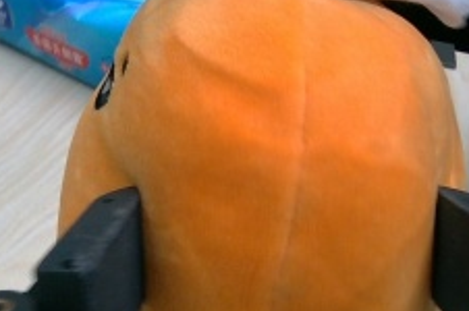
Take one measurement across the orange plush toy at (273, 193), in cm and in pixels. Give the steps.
Actual size ≈ 8.2 cm
Edge pixels: (61, 193), (434, 193)
Apparent size = 434 − 61 = 373 px
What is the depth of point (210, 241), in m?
0.078
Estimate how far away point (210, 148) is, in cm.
7.6
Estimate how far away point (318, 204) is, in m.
0.075
